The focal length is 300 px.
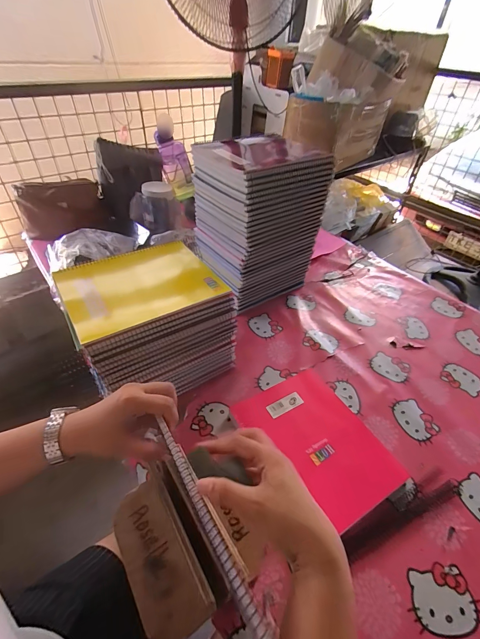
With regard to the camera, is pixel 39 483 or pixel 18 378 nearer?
pixel 39 483

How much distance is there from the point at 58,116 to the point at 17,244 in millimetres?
430

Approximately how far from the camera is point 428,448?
54.5 cm

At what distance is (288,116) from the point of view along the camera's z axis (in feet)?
3.611

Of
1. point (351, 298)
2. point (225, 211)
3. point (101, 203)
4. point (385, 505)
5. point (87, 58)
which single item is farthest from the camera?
point (87, 58)

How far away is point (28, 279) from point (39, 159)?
427 mm

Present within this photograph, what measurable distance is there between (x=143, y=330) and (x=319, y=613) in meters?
0.377

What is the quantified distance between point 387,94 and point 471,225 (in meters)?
0.920

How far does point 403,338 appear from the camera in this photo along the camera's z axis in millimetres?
741

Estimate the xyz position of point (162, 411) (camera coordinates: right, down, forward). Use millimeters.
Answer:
(-86, 103, 338)

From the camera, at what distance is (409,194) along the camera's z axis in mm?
1710

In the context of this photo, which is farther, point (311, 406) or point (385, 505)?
point (311, 406)

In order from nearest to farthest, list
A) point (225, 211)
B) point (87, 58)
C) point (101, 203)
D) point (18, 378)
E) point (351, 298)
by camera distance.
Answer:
point (225, 211), point (351, 298), point (101, 203), point (18, 378), point (87, 58)

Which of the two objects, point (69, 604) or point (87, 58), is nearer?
point (69, 604)

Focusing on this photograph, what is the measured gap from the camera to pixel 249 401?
578mm

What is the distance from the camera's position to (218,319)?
54.6cm

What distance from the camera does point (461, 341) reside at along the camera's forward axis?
2.478 feet

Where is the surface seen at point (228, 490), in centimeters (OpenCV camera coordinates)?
(-1.1, 15.6, 27.7)

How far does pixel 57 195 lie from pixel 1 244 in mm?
277

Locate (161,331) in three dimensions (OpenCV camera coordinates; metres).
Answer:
(-0.125, 0.019, 0.486)

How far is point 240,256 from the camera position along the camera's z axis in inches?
26.62

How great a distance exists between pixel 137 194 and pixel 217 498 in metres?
1.006

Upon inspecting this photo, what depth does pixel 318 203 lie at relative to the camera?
70.9cm
